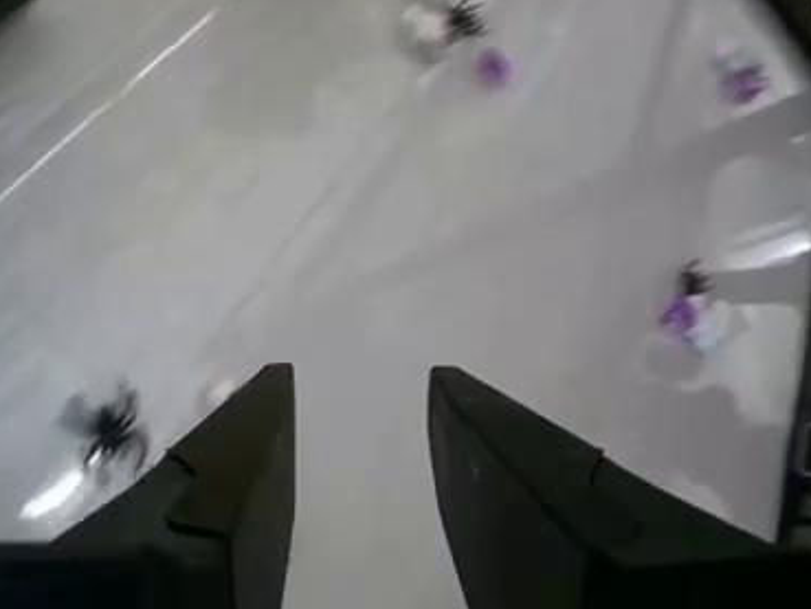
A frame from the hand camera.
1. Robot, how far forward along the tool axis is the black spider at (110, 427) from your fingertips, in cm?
11.8 cm
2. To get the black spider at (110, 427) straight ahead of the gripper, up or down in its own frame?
down
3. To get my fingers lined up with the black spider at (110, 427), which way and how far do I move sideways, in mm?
77 mm to the left
